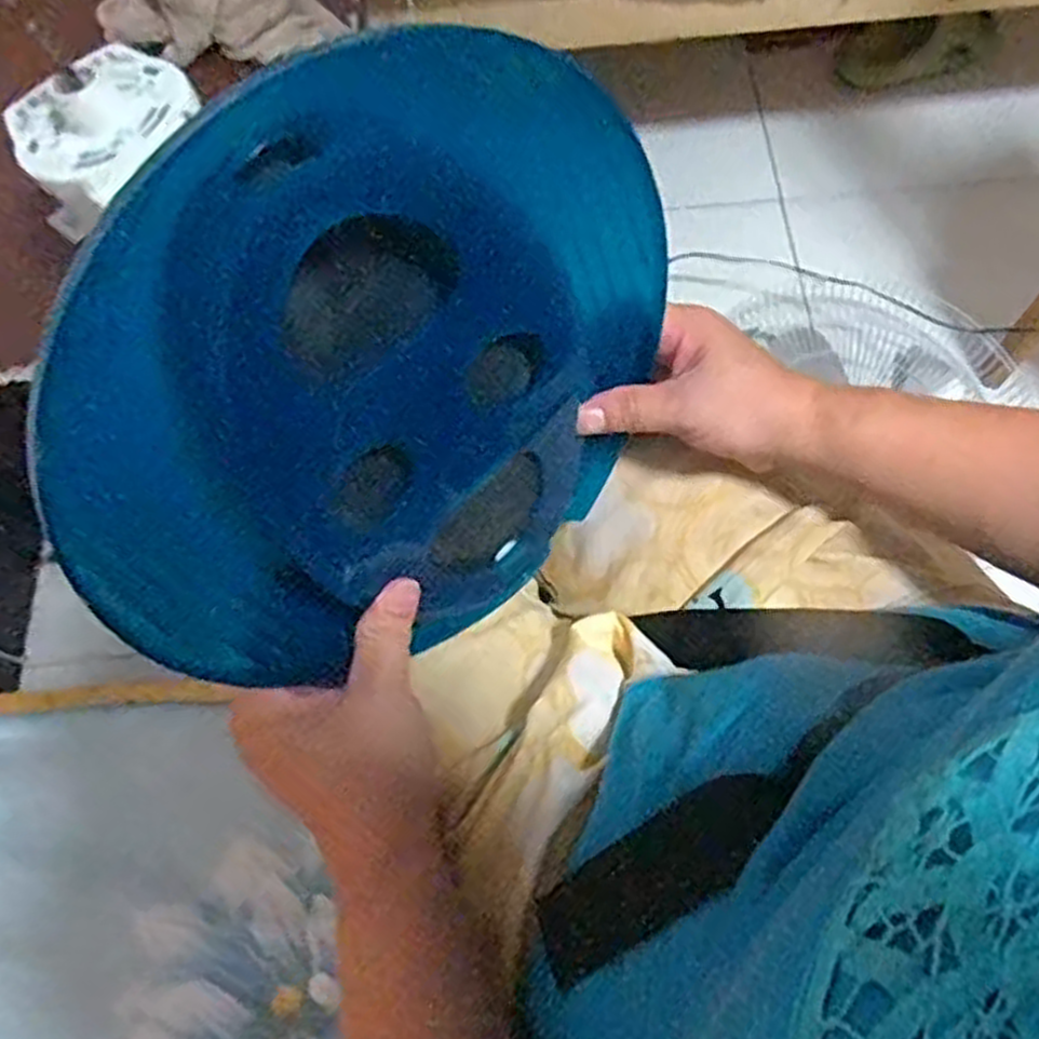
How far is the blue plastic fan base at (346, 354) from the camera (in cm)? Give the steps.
Edges: (342, 39), (342, 682)
Actual span ≈ 25.4 cm
Apparent span = 682 - 39 = 643 px
Focal length ≈ 850 px
Depth = focal length · actual span / apparent span = 850 · 25.4 / 643 = 33.6 cm
